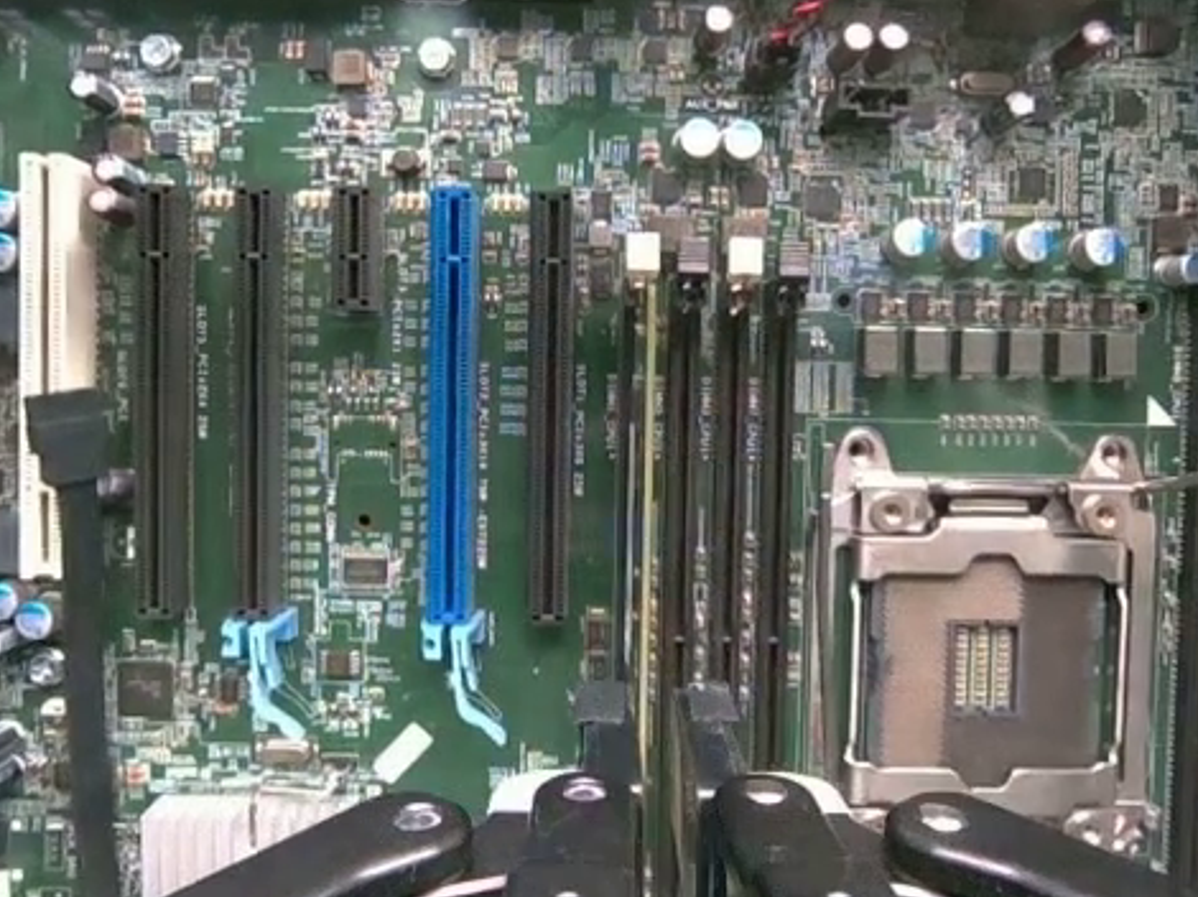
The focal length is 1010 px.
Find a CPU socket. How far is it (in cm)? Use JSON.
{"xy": [980, 610], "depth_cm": 21.7}
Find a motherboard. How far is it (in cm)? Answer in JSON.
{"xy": [544, 350], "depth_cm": 20.8}
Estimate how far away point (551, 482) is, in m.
0.21
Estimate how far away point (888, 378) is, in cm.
21.8
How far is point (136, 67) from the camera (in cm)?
21.2
